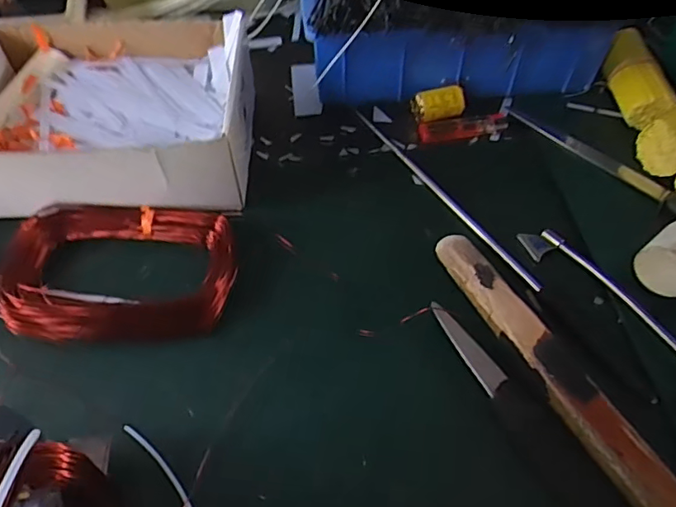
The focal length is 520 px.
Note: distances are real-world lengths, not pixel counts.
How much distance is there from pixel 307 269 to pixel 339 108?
20.6 centimetres

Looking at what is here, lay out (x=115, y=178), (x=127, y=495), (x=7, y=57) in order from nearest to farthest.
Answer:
(x=127, y=495)
(x=115, y=178)
(x=7, y=57)

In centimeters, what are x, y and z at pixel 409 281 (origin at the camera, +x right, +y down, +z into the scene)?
(5.5, 2.2, 40.2)

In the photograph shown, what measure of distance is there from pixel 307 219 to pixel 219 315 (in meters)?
0.117

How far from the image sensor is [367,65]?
19.70 inches

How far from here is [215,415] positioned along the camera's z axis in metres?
0.343

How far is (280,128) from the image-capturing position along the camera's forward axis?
51.7 centimetres

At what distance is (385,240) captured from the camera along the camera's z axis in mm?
435

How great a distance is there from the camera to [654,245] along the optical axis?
381 mm

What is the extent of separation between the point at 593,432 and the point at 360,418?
141 mm

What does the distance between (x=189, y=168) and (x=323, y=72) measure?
0.554 feet

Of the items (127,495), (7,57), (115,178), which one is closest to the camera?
(127,495)

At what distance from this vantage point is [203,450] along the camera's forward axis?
329mm

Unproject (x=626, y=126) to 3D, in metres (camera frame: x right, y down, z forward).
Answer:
(0.278, -0.122, 0.510)

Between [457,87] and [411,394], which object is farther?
[457,87]

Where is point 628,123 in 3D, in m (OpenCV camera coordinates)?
(0.276, -0.124, 0.504)

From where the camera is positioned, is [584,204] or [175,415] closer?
[175,415]

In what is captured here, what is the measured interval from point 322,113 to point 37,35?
0.922ft

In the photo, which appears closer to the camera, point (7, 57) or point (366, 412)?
point (366, 412)

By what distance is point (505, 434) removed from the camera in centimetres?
33.2

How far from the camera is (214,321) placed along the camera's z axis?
14.99 inches

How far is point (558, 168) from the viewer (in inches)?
18.84
